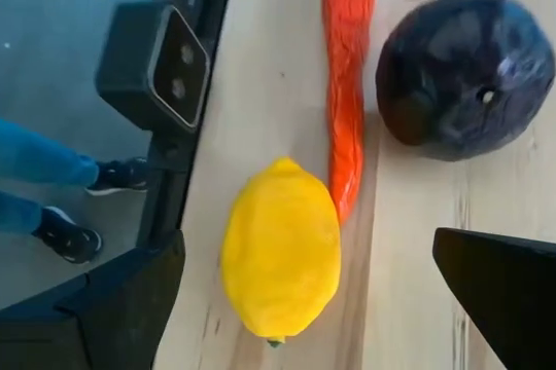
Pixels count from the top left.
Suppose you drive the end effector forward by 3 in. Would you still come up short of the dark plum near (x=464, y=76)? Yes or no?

no

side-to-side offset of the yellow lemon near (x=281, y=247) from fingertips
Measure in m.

Approximately 0.010 m left.

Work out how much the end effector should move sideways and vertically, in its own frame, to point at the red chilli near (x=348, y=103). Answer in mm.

You'd move 22 mm right and 36 mm up.

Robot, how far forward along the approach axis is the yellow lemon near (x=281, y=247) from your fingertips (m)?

Estimated 0.010 m.

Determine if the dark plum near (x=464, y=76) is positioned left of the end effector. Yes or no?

no

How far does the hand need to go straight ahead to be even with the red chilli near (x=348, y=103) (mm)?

Still 70 mm.

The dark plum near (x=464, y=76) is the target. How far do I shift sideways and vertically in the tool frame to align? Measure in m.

It's 0.054 m right and 0.051 m up.

